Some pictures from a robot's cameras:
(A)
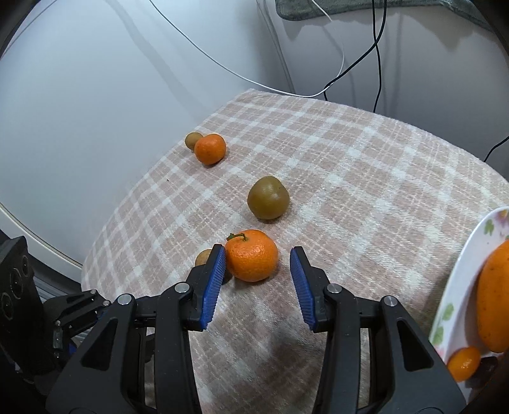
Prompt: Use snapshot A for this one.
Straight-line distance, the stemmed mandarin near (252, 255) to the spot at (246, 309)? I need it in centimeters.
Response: Around 4.2 centimetres.

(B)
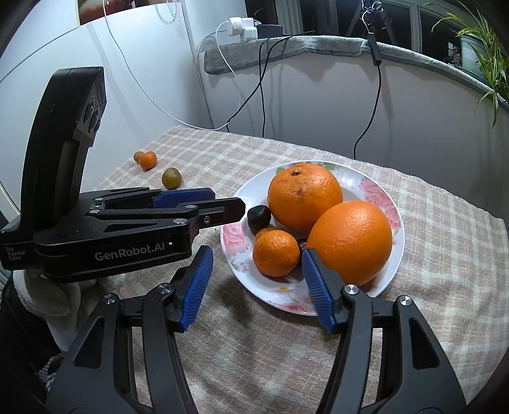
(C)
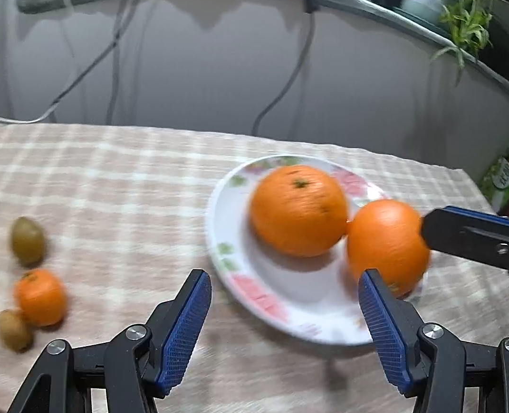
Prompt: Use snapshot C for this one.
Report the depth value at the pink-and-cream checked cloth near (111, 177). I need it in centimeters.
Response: Around 24.3 centimetres.

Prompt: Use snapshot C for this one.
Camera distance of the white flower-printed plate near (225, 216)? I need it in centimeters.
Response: Around 20.9 centimetres.

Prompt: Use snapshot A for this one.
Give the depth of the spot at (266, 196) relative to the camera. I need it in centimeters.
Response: Around 14.4 centimetres.

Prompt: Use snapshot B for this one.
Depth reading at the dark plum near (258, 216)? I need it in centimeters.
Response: Around 18.2 centimetres.

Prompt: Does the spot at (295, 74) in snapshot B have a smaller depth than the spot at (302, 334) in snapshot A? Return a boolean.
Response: False

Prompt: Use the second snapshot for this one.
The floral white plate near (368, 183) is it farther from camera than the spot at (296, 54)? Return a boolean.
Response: False

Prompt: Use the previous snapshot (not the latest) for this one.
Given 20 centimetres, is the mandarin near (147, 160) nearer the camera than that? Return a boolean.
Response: False

